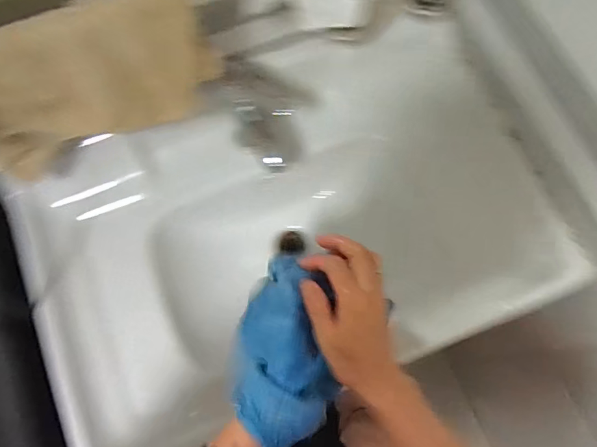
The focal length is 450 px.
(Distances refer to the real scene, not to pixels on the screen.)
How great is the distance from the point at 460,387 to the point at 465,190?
0.925 m

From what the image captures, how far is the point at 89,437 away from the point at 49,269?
233 mm

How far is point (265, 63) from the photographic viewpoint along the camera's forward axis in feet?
2.222

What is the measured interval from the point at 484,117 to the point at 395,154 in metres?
0.137

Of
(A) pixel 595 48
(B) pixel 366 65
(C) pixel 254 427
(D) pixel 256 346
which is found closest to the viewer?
(C) pixel 254 427

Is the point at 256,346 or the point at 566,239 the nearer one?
the point at 256,346

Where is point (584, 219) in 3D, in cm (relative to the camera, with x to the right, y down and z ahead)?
(38.4, -0.4, 59.0)

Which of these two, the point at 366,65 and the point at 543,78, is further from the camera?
the point at 366,65

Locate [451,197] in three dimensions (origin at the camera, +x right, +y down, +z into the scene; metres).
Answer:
(0.229, -0.038, 0.662)

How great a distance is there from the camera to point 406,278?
66.8cm

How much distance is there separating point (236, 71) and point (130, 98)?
133 millimetres

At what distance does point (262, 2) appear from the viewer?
0.525 metres

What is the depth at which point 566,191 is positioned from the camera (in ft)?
1.970

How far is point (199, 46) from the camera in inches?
19.53

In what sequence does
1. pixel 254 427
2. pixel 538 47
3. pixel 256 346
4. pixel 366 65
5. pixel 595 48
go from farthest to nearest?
pixel 366 65
pixel 538 47
pixel 595 48
pixel 256 346
pixel 254 427

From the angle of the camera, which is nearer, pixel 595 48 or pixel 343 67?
pixel 595 48

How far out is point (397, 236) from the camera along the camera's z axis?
682mm

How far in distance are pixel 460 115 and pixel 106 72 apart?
47.4 centimetres

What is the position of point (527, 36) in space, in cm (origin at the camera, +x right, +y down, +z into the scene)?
(29.4, -23.9, 57.7)

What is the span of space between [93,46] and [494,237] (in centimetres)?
55.1

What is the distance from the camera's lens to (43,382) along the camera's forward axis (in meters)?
0.571

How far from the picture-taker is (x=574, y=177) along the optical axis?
1.904 feet

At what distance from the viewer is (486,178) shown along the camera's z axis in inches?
25.46
